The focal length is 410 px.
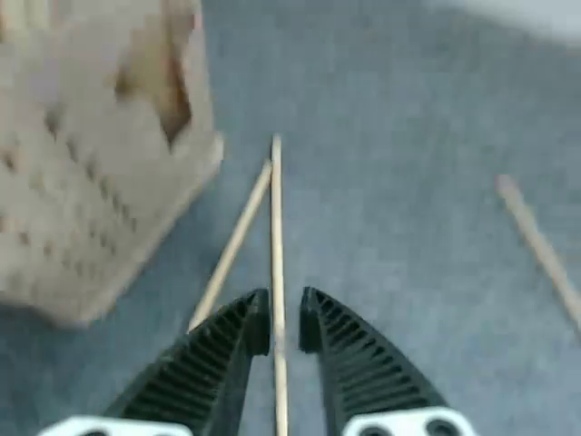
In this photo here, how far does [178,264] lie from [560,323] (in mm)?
236

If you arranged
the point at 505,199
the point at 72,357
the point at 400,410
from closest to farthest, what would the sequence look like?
the point at 400,410, the point at 72,357, the point at 505,199

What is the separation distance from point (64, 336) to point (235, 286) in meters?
0.09

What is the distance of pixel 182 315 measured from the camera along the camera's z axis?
0.749 feet

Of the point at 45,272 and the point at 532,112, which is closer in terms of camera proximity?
the point at 45,272

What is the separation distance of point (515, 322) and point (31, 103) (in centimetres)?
26.5

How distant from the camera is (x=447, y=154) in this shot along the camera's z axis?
0.30 metres

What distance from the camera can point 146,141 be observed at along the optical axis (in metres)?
0.18

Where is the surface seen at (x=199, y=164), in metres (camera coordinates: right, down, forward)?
(-0.061, -0.032, 0.246)

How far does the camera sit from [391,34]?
350 mm

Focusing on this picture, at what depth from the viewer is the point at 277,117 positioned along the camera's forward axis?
297mm

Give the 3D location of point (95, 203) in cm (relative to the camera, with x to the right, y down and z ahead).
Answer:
(-8.6, -0.6, 17.2)

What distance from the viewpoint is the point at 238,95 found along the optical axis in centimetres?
30.2

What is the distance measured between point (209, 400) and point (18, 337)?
0.604ft

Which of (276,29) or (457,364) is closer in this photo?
(457,364)

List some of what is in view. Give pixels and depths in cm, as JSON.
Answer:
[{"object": "basket", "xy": [92, 209], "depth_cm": 17.1}]

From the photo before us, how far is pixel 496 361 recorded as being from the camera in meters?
0.24

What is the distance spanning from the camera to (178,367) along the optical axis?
8.9cm
